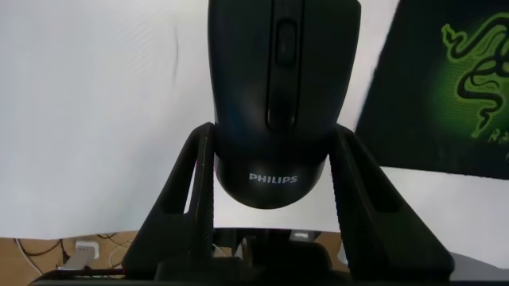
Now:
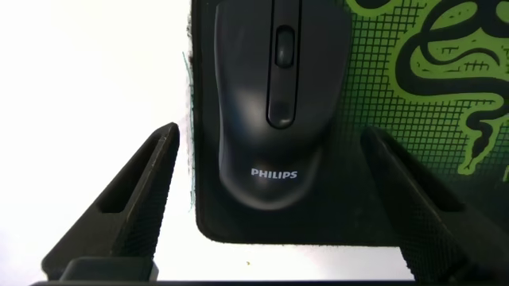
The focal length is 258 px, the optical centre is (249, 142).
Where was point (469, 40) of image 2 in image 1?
[490, 76]
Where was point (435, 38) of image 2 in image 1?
[477, 74]
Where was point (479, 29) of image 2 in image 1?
[494, 72]
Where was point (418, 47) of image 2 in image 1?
[469, 76]
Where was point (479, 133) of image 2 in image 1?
[484, 118]
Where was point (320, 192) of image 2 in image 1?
[410, 140]
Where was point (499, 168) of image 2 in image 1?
[488, 135]
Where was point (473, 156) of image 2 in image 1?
[479, 129]
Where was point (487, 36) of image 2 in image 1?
[497, 76]
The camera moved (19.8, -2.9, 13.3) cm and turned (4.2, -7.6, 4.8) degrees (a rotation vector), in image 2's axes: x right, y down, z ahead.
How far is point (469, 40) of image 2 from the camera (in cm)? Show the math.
Match in image 1: (490, 76)
Lens distortion: small
With the camera's turn undone = (490, 76) rotated by (-4.2, 7.6, -4.8) degrees = (550, 64)
Disparity in x = 550 - 469 = 81 px
Pixels from centre = 550 - 249 = 301 px
Depth = (focal length * move right - pixels from centre * move ahead) / disparity = (258 * 19.8 - 301 * 13.3) / 81 = (5108.4 - 4003.3) / 81 = 1105.1 / 81 = 13.6 cm
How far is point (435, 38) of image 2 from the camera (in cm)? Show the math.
Match in image 1: (477, 74)
Lens distortion: small
With the camera's turn undone = (477, 74) rotated by (-4.2, 7.6, -4.8) degrees = (533, 63)
Disparity in x = 533 - 435 = 98 px
Pixels from centre = 533 - 249 = 284 px
Depth = (focal length * move right - pixels from centre * move ahead) / disparity = (258 * 19.8 - 284 * 13.3) / 98 = (5108.4 - 3777.2) / 98 = 1331.2 / 98 = 13.6 cm
